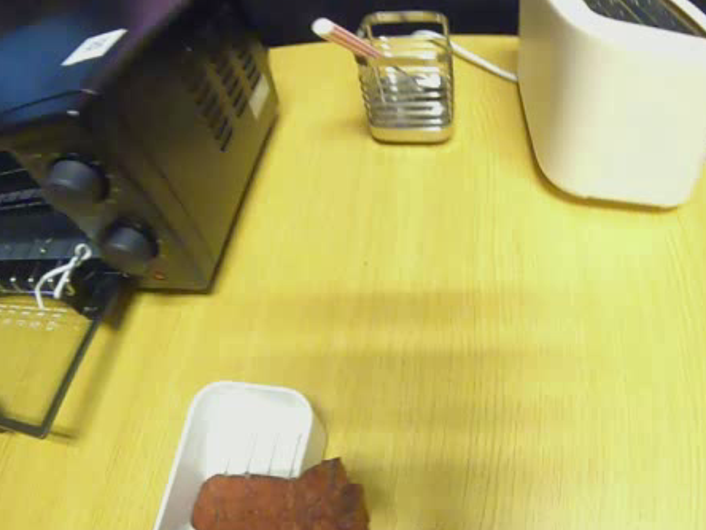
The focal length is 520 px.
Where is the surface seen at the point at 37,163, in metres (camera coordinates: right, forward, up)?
(-0.175, 0.254, 0.074)

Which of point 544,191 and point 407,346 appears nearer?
point 407,346

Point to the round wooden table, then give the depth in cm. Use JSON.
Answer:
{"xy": [527, 382], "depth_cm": 29.4}

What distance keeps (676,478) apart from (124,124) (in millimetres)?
389

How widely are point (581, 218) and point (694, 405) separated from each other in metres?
0.174

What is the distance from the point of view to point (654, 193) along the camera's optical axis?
1.107ft

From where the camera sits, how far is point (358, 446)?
28.7 centimetres

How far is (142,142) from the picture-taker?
0.278 metres

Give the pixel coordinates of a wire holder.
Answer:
(409, 78)

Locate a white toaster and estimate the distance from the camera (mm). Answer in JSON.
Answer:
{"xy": [622, 78], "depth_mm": 261}

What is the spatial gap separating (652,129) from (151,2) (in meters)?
0.358

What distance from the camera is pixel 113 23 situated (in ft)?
1.005

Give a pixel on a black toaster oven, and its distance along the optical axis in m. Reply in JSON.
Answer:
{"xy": [78, 151], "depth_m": 0.251}

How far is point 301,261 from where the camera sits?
386 mm

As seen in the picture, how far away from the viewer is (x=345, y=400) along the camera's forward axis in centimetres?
30.7

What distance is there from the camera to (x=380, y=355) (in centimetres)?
32.3

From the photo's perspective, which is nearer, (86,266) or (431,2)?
(86,266)

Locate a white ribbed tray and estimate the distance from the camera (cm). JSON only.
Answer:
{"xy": [245, 430], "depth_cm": 28.7}

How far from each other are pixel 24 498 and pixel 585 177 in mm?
491

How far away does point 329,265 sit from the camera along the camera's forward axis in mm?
380

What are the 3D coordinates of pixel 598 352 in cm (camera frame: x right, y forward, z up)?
(15.5, 29.7, -5.6)

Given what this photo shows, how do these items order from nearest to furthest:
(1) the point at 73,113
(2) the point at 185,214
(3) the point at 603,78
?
(1) the point at 73,113, (3) the point at 603,78, (2) the point at 185,214
